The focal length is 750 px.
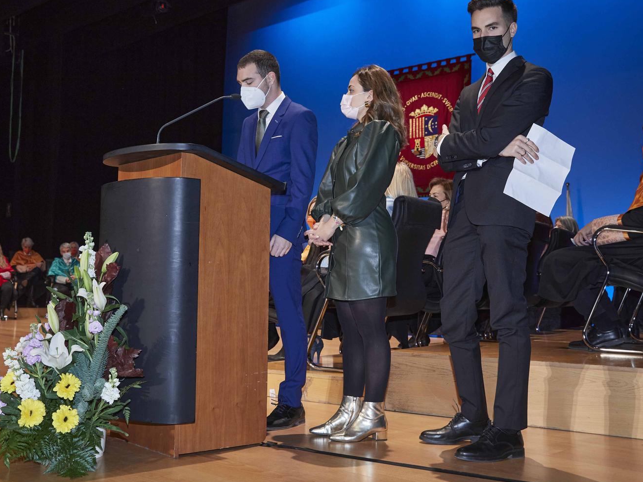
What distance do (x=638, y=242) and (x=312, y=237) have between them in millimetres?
1626

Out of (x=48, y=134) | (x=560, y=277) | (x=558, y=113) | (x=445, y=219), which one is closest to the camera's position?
(x=560, y=277)

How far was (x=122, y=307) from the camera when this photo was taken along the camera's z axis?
2113 mm

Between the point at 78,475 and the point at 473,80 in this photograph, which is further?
the point at 473,80

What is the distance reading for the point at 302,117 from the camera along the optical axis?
2804 millimetres

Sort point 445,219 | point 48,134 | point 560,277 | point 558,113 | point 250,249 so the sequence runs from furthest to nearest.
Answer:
point 48,134, point 558,113, point 445,219, point 560,277, point 250,249

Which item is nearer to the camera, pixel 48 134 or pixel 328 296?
pixel 328 296

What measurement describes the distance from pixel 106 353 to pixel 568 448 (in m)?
1.54

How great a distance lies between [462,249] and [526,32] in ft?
21.2

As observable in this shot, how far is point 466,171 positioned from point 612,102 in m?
5.72

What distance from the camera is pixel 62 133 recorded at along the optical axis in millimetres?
11975

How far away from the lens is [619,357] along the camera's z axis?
3.22 m

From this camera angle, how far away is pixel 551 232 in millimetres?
4352

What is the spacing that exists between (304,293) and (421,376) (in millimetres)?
812

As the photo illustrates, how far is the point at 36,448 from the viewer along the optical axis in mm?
1986

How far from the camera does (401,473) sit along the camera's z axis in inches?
82.3

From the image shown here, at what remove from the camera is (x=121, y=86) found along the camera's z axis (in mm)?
12526

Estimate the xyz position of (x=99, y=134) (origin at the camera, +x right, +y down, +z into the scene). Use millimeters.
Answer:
(-3743, -1795, 12422)

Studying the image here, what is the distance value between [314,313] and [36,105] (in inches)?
384

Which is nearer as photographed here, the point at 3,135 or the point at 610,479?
the point at 610,479

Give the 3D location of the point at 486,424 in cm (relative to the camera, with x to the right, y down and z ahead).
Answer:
(54, 61, 254)

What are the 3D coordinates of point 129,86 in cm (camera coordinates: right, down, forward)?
(-326, -262, 1253)

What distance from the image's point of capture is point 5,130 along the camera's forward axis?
41.5ft
